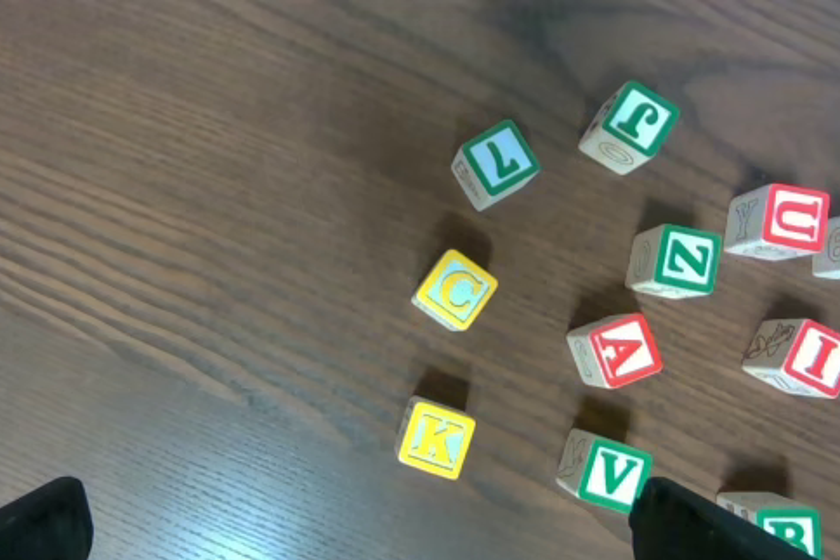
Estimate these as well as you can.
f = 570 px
- If a laser pointer's dot moved from the wooden block at (x=497, y=165) to the wooden cube at (x=800, y=356) on a screen displaying this picture, would it travel left or right?
- Right.
- Within the frame, could more equal-width items be lined up side by side to the left of the wooden cube at (x=800, y=356) than to its right?
- Yes.
- Would the wooden cube at (x=800, y=356) have a bigger row number than the wooden block at (x=497, y=165) in an image array where row 0 is the top?
- Yes.
- With y measured upward from the image's bottom edge, is the y of the wooden cube at (x=800, y=356) less than the y of the wooden block at (x=497, y=165)?
- Yes.
